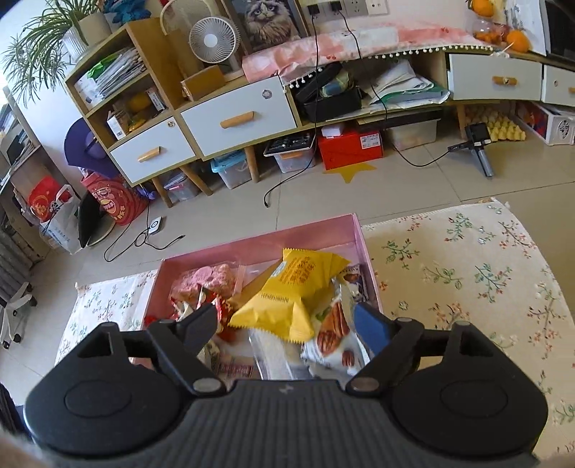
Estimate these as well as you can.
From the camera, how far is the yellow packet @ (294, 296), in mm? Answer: 202
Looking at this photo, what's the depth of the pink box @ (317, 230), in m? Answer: 0.29
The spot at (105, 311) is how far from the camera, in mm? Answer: 373
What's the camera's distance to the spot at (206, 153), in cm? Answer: 92
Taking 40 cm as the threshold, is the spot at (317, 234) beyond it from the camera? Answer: No
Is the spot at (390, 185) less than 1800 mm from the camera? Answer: Yes
